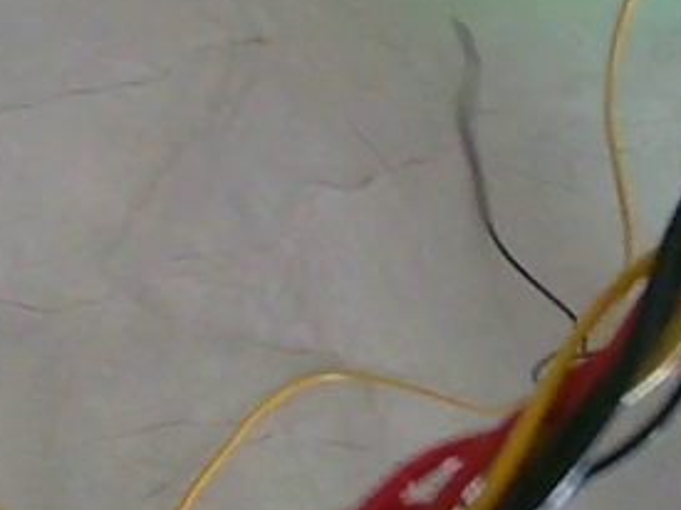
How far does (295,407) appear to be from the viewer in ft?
0.87

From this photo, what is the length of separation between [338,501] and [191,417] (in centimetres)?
5.1

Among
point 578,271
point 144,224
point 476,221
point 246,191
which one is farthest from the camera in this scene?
point 578,271

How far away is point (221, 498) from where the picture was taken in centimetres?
24.4

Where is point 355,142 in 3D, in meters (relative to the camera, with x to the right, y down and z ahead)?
(0.004, -0.035, 0.300)

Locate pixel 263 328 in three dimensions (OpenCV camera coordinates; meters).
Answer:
(-0.021, 0.020, 0.263)

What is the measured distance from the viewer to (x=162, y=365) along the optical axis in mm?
241

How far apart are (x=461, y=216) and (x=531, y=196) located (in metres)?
0.04

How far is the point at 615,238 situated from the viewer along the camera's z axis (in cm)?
37.8

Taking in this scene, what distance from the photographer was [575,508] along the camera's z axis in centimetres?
32.9

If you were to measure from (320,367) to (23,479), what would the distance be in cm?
9.0

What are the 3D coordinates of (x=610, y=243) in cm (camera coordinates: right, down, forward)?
(10.1, -0.5, 37.5)

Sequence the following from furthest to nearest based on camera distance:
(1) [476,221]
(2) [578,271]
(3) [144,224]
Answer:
(2) [578,271] > (1) [476,221] > (3) [144,224]

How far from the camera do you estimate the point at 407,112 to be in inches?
12.51

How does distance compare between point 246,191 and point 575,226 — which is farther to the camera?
point 575,226

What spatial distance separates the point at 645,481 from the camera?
35.6cm

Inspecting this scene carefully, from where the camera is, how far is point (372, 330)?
0.29 metres

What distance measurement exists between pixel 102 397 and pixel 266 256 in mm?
63

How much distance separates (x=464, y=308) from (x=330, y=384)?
62 mm

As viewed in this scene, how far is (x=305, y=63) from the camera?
0.29 metres

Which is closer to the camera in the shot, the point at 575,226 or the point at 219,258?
the point at 219,258

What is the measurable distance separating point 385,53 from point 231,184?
0.267ft

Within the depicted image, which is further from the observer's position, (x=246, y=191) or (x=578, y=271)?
(x=578, y=271)
